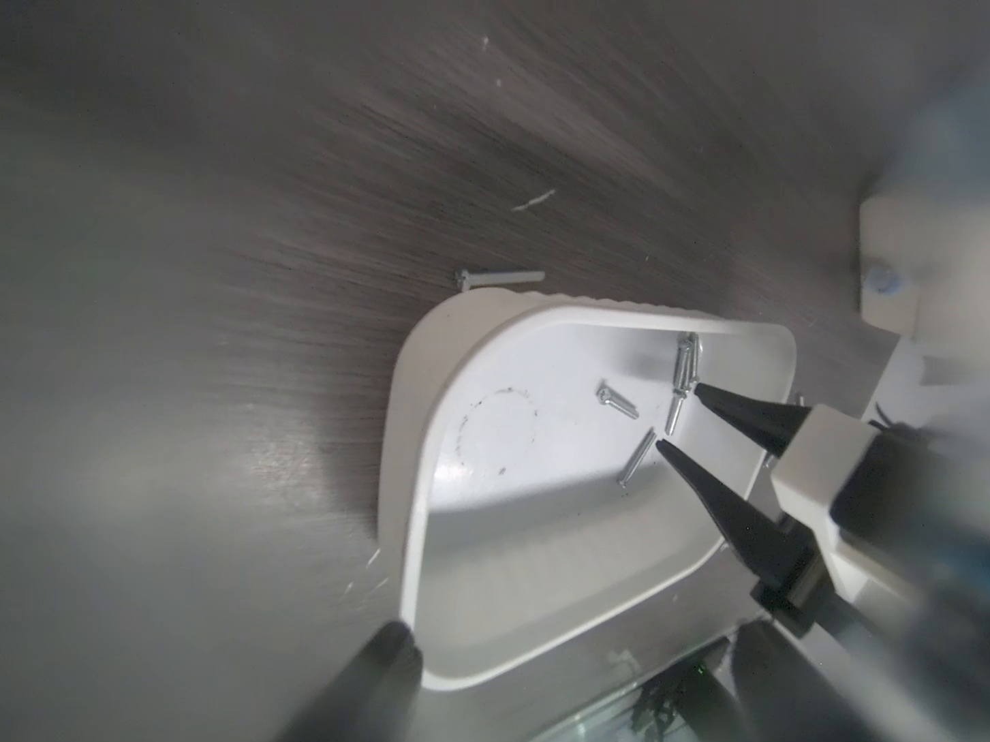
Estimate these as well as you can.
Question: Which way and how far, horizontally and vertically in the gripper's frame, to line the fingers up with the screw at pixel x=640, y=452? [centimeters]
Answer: right 5.5 centimeters, down 8.7 centimeters

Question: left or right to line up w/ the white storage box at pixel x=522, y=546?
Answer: left

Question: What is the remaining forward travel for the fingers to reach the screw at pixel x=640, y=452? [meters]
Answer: 0.207 meters

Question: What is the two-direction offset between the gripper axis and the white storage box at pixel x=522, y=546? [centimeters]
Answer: left 2.3 centimeters, down 10.7 centimeters

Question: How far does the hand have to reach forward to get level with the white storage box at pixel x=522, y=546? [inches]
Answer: 5.6 inches

